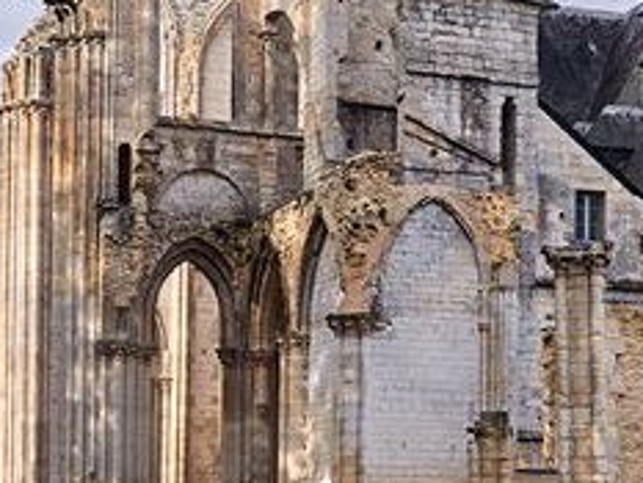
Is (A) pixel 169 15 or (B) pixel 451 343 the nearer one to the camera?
(B) pixel 451 343

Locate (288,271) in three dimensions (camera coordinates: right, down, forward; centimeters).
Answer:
(-57, 52, 3556)

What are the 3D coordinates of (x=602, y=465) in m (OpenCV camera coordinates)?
(4.04, 3.21, 29.63)

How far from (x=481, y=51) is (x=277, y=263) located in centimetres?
540

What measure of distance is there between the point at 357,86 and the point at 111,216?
5.93 metres

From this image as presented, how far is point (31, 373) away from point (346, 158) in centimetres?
828

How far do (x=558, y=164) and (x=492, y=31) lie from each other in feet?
9.31

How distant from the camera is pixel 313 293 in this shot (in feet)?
114

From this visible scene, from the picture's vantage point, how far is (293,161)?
38444 mm

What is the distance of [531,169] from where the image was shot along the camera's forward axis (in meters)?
35.8

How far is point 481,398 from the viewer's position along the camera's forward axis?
32345 mm

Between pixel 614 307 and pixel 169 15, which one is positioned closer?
pixel 614 307

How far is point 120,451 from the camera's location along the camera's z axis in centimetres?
3758

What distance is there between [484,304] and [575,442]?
3505mm

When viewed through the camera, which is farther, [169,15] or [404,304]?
[169,15]

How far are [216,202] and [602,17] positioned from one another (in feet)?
36.9

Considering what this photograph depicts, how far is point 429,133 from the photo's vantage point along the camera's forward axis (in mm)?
32888

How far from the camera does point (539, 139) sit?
3661 cm

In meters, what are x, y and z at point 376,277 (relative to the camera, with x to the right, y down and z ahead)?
(0.85, 0.55, 31.80)

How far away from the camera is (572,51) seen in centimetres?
4346

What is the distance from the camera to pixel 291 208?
35.8m
